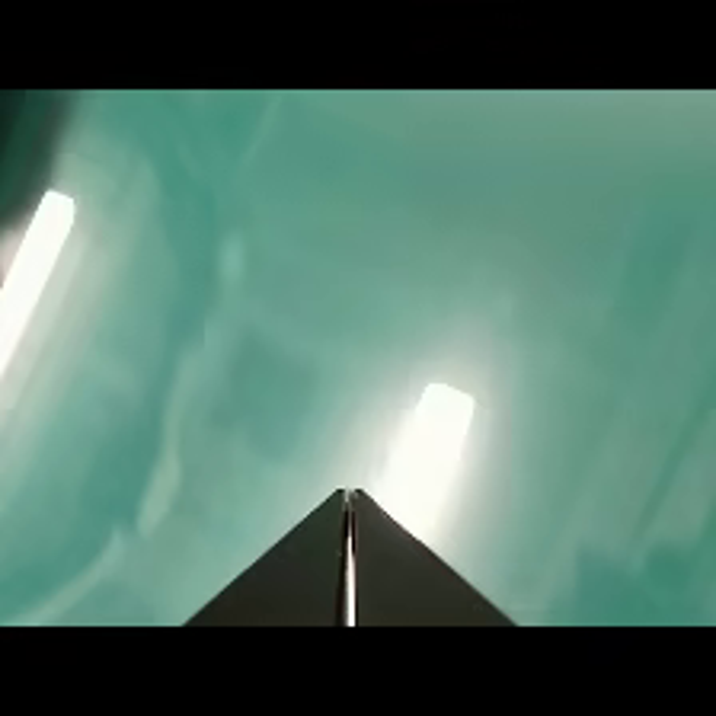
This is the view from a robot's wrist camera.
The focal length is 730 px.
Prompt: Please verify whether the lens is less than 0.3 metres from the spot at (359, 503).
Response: yes

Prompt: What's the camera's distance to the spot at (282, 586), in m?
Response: roughly 0.117 metres

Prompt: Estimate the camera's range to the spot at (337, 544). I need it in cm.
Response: roughly 13.7 centimetres

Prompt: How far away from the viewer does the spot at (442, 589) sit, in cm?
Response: roughly 11.5 centimetres

